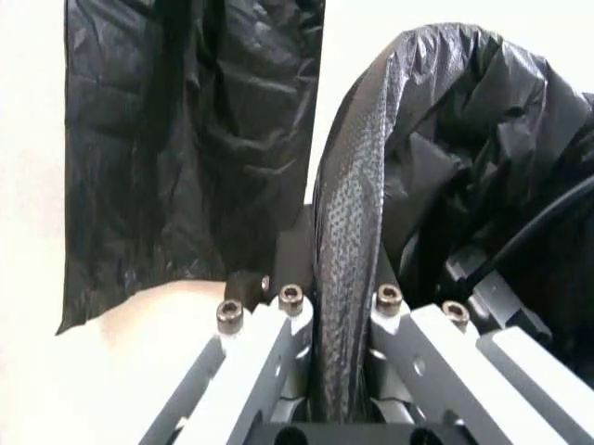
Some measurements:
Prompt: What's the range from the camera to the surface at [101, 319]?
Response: 35.9 cm

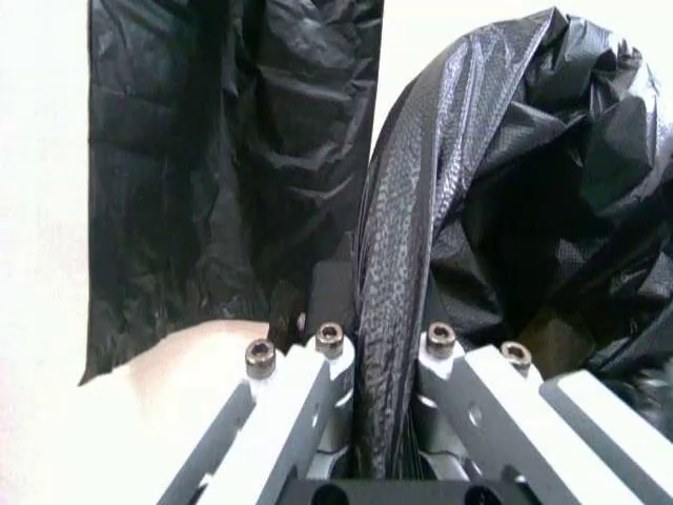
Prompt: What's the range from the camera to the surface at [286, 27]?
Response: 35.4 cm

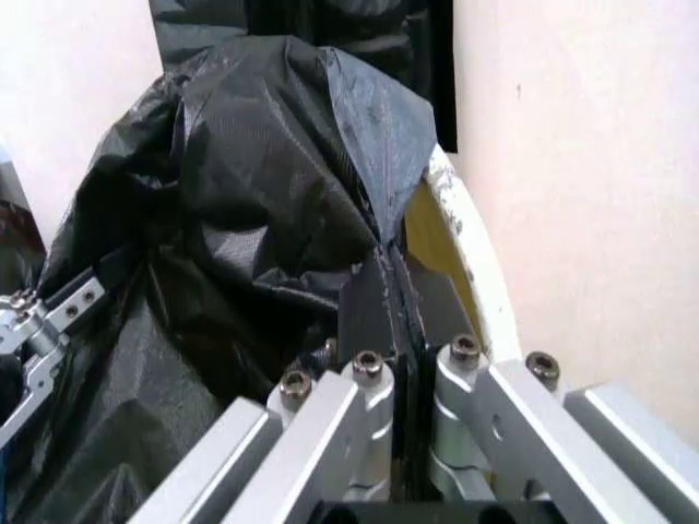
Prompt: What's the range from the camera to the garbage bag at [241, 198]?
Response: 14.9 cm

